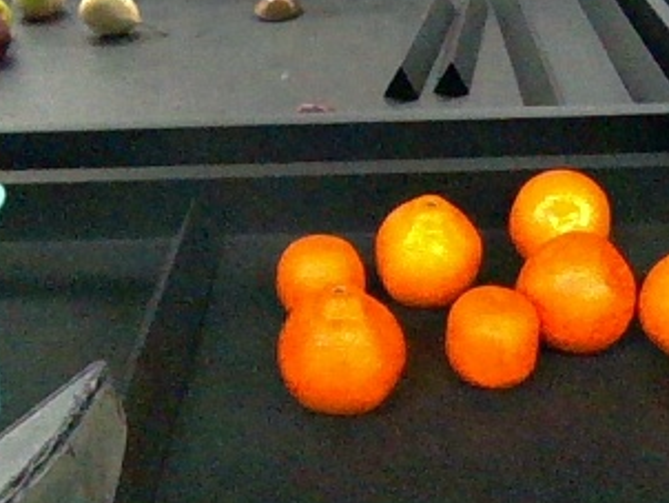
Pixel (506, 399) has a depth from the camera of 69.3 centimetres.
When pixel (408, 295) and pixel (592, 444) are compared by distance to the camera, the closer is pixel (592, 444).
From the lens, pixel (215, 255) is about 87.2 centimetres away.
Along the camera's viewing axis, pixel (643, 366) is 71.4 centimetres out.
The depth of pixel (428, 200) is 79.7 centimetres.
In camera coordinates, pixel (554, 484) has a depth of 62.3 centimetres.
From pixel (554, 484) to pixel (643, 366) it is 15.0 centimetres.
